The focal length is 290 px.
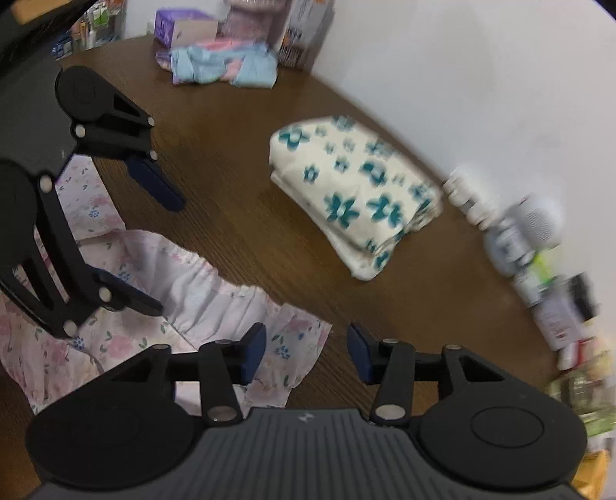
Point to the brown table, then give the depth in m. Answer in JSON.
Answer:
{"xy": [239, 215], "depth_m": 0.259}

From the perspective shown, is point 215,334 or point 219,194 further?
point 219,194

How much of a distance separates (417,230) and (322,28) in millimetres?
434

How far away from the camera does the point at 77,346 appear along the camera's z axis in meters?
0.146

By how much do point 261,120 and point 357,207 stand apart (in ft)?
0.684

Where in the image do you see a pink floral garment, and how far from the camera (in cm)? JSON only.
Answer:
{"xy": [184, 277], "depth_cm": 18.9}

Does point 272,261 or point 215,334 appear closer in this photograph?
point 215,334

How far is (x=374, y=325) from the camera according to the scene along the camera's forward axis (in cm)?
25.0

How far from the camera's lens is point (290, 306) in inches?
8.52

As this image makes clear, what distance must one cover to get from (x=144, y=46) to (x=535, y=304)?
859mm

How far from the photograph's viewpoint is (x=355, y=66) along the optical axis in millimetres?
454

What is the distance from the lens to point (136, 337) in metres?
0.161

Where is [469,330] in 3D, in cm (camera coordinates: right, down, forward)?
(18.9, 8.2, 29.1)

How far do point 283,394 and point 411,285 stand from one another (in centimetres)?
17.9

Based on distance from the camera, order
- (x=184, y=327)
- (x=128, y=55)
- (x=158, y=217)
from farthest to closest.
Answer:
(x=128, y=55)
(x=158, y=217)
(x=184, y=327)

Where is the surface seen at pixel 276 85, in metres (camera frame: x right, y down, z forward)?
(-0.053, -0.299, 0.425)

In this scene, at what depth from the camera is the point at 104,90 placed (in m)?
0.110

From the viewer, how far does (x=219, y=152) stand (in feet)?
0.963

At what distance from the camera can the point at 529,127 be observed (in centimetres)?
30.5

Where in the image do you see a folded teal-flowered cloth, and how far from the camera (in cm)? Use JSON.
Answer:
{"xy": [354, 192], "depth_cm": 24.5}
